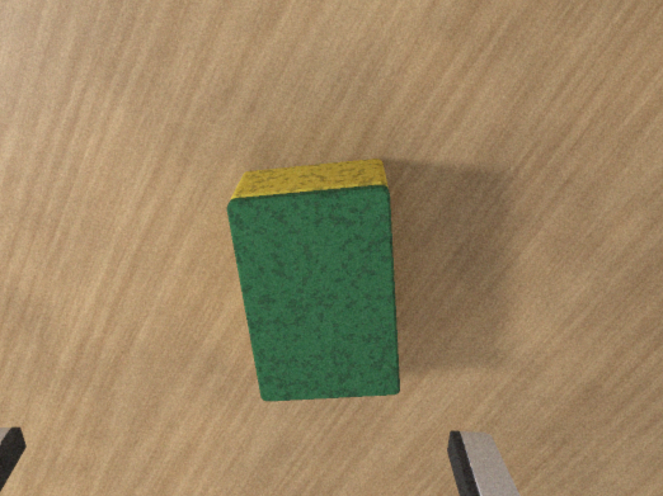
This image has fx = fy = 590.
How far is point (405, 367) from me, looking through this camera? It's about 27.8 centimetres away.
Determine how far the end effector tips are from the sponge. It measures 9.5 centimetres.
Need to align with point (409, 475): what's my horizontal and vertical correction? Go 7.0 centimetres to the right and 14.5 centimetres down.
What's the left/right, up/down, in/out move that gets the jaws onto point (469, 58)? Move the gripper 7.4 centimetres to the right, 6.0 centimetres up and 13.2 centimetres forward.
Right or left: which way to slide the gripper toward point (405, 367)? Right, I think.
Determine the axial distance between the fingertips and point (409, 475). I'd say 12.6 centimetres.
